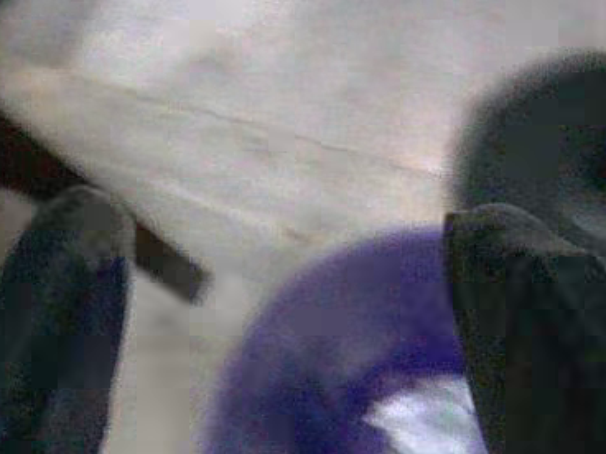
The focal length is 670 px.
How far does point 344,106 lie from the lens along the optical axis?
0.763 m

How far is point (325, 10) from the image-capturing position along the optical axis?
805 millimetres

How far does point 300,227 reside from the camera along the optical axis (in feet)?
2.387

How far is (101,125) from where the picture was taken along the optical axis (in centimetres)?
81.6

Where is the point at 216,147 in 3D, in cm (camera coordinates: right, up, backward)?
(-10.2, 9.3, -77.8)

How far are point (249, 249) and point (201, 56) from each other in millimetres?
258

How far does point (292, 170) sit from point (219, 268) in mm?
135

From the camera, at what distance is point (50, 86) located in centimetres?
84.6

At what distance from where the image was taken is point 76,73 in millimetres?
844

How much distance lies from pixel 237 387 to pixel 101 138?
0.515 meters

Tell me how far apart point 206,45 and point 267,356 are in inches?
20.47

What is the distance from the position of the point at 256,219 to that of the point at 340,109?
0.157 metres

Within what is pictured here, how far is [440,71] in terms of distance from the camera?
2.465ft

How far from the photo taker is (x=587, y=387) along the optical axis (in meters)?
0.066

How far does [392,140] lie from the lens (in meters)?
0.738

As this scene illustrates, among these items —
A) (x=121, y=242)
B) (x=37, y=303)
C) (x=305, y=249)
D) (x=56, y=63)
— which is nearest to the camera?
(x=37, y=303)

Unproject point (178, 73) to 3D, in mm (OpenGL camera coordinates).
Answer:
(-154, 190, -817)

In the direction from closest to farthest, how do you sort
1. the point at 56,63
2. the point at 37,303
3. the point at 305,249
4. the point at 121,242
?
the point at 37,303 < the point at 121,242 < the point at 305,249 < the point at 56,63

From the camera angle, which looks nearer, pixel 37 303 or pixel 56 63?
pixel 37 303

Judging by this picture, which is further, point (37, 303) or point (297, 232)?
point (297, 232)

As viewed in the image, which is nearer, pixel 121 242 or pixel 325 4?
pixel 121 242

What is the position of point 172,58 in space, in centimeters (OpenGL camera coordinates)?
(-16.4, 21.1, -82.4)

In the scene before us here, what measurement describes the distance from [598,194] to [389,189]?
196mm
